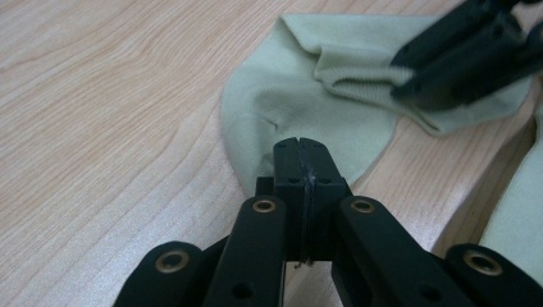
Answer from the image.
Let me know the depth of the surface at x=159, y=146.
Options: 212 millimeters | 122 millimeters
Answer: 122 millimeters
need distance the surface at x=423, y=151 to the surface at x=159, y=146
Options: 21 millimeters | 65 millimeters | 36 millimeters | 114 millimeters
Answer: 114 millimeters
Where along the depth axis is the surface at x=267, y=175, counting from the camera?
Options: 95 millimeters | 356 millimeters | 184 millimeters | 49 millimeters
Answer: 95 millimeters
